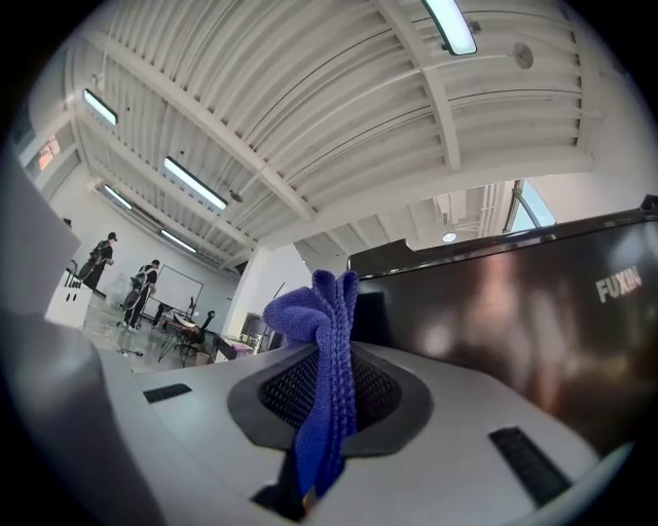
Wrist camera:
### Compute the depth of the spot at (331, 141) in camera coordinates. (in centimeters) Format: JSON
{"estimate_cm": 136.9}

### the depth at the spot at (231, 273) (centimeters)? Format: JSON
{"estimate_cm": 411.0}

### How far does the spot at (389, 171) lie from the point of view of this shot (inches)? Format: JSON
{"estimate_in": 62.0}

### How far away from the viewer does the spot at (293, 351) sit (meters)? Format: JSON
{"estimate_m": 0.085}

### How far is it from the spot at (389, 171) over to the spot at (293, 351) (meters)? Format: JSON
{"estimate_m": 1.983}

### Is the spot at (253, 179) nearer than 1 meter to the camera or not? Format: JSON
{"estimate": false}

